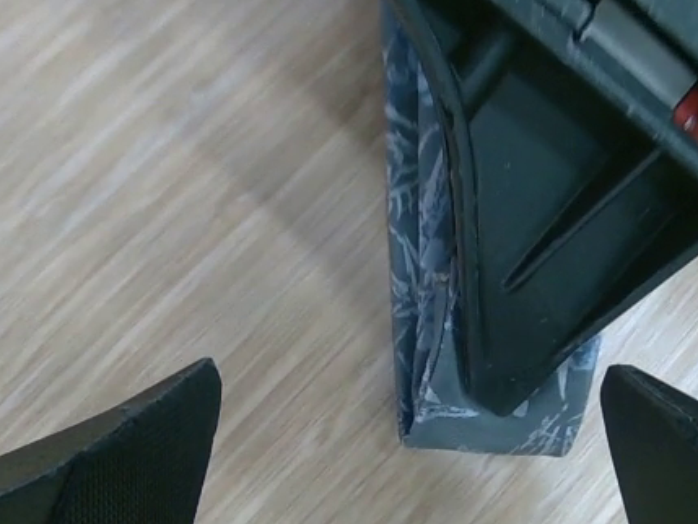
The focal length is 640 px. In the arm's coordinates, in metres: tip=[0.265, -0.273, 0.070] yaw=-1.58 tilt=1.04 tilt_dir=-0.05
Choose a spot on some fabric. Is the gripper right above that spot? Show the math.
Fabric: at (438, 417)
Going straight down, the gripper lands at: (410, 381)
Offset right in the image ≈ 0.007 m
Offset up in the image ≈ -0.010 m
Image right, in the arm's axes = (cos(yaw), sin(yaw)) = (cos(-1.58), sin(-1.58)) = (-0.009, -1.000)
Image up, in the arm's axes = (-sin(yaw), cos(yaw)) = (1.000, -0.009)
Move = offset right · image right + offset up · image up = 0.007 · (-0.009, -1.000) + (-0.010) · (1.000, -0.009) = (-0.010, -0.007) m
Goal = tip + move = (0.265, -0.273) + (-0.010, -0.007) = (0.255, -0.280) m
Distance to move = √((-0.010)² + (-0.007)²) = 0.012 m
Lined up (within 0.02 m)? 0.012 < 0.02, so yes
